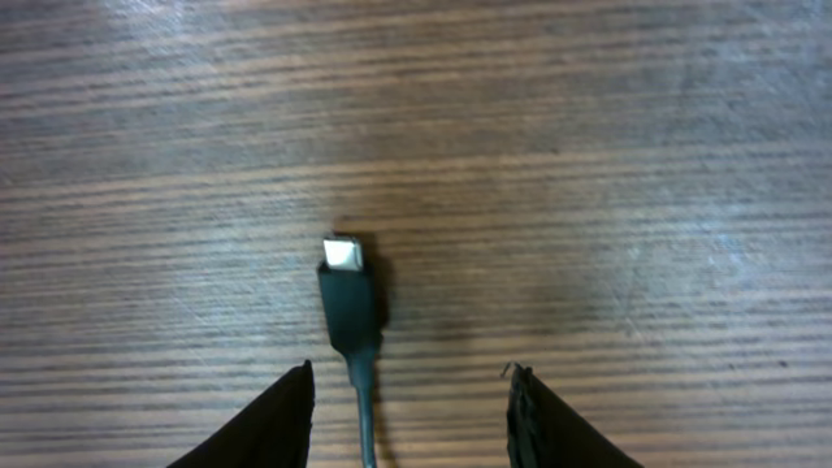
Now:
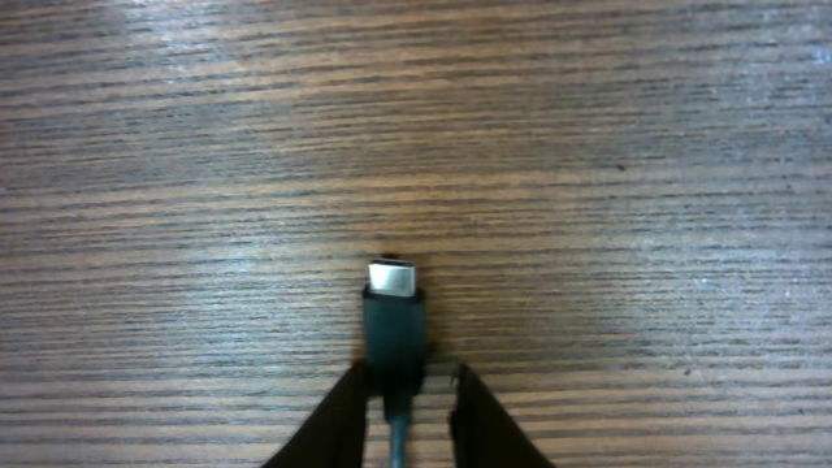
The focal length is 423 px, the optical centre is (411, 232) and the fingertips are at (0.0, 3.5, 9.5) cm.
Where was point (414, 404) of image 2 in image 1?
[378, 369]
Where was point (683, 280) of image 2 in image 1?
[618, 250]
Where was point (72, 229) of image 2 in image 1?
[71, 216]
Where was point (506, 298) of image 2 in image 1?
[462, 270]
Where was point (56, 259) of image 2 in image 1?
[58, 243]
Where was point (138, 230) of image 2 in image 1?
[130, 216]
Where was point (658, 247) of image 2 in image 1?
[593, 222]
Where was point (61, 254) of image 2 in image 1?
[62, 238]
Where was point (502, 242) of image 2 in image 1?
[454, 220]
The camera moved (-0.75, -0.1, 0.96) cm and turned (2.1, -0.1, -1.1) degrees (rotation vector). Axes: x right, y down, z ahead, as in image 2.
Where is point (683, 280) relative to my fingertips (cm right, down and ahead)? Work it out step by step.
In image 1: (618, 250)
Lens distortion: small
Corrected for the turn = (618, 250) rotated by (-2.1, 0.1, 1.1) degrees = (619, 270)
Disparity in x = 619 − 683 = -64 px
Pixels from centre = 619 − 411 = 208 px
Depth = (focal length × move right − pixels from centre × move ahead) / disparity = (423 × (-0.75) − 208 × 0.96) / (-64) = (-317.25 − 199.68) / (-64) = -516.93 / (-64) = 8.1 cm
Right of the camera = (x − centre x) × depth / focal length = (683 − 411) × 8.1 / 423 = 5.2 cm
Down from the camera = (y − centre y) × depth / focal length = (280 − 232) × 8.1 / 423 = 0.9 cm
From the fingertips = (right, down, depth) − fingertips = (5.2, 0.9, 8.1) − (0.0, 3.5, 9.5) = (5.2, -2.6, -1.4) cm
Would the fingertips close on that exact spot? no
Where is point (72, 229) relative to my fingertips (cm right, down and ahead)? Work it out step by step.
In image 1: (71, 216)
Lens distortion: small
Corrected for the turn = (71, 216) rotated by (-2.1, 0.1, 1.1) degrees = (73, 225)
Disparity in y = 225 − 229 = -4 px, too small to triangulate
Depth by eye ≈ 8.0 cm
Right of the camera = (x − centre x) × depth / focal length = (72 − 411) × 8.0 / 423 = -6.4 cm
Down from the camera = (y − centre y) × depth / focal length = (229 − 232) × 8.0 / 423 = -0.1 cm
From the fingertips = (right, down, depth) − fingertips = (-6.4, -0.1, 8.0) − (0.0, 3.5, 9.5) = (-6.4, -3.6, -1.5) cm
Would the fingertips close on that exact spot? no
